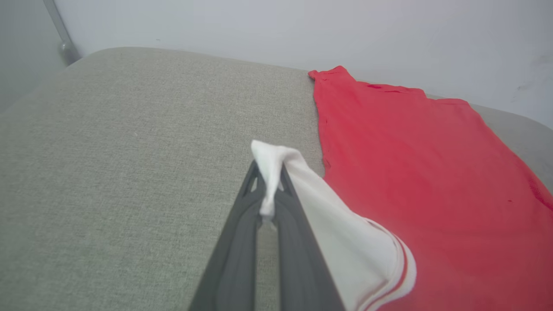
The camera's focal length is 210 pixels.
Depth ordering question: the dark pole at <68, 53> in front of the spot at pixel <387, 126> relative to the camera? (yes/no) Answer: No
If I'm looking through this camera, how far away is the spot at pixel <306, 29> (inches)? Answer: ~21.6 in
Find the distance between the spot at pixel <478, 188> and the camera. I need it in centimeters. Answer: ~25.4 cm
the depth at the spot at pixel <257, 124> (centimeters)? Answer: ~27.2 cm
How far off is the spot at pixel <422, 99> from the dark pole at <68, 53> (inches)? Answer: ~36.7 in
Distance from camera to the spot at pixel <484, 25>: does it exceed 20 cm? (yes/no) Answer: Yes
